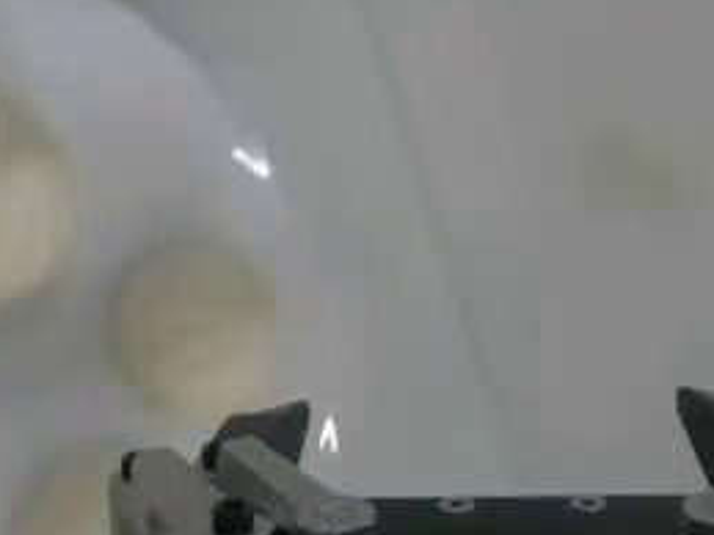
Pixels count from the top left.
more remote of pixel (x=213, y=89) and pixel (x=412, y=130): Pixel (x=412, y=130).
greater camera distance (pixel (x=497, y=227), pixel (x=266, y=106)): Pixel (x=497, y=227).
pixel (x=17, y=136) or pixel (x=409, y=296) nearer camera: Pixel (x=17, y=136).
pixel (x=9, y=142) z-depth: 37.3 centimeters.
